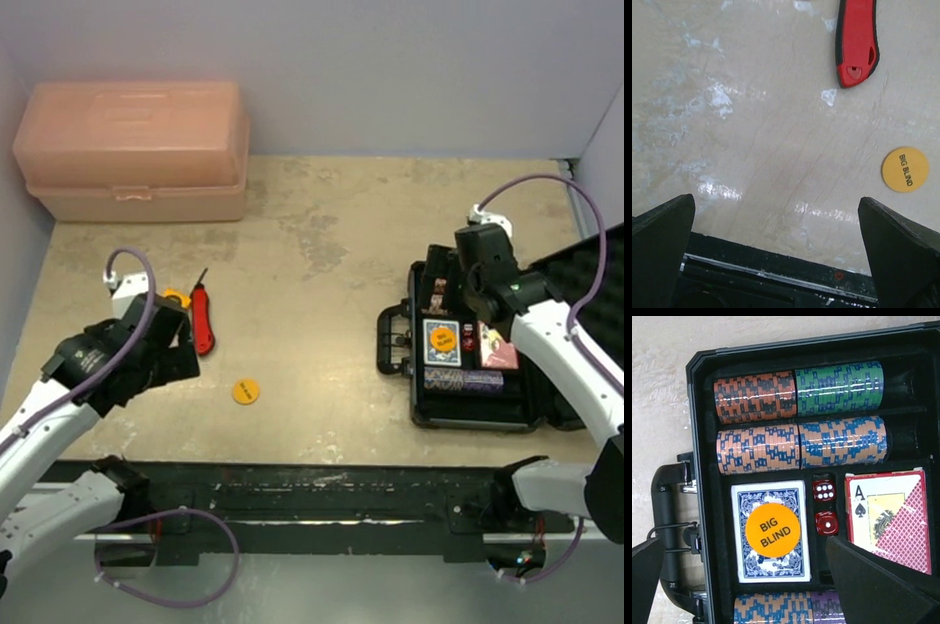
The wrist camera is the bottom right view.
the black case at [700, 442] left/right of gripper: Left
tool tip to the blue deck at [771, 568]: 124 millimeters
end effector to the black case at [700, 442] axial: 108 millimeters
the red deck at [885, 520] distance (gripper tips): 153 millimeters
